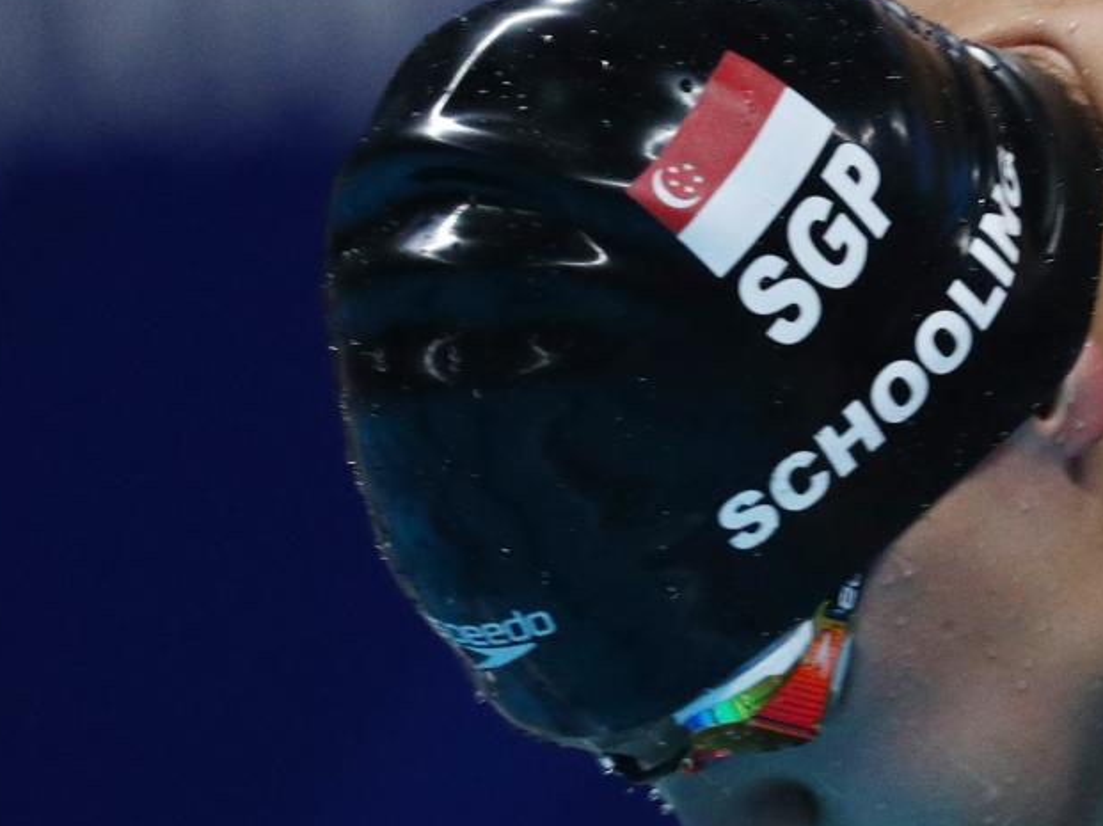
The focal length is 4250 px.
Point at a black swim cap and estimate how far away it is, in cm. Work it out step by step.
Location: (690, 313)
Opposite edges: (398, 571), (995, 54)
Size in the image = sqrt((995 - 398)^2 + (571 - 54)^2) = 790 px
Actual size: about 21.0 cm
Depth = focal length * actual size / size in the image = 4250 * 21.0 / 790 = 113.0 cm
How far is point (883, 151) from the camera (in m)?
1.136
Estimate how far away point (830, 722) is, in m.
1.184
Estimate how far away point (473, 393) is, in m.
1.107
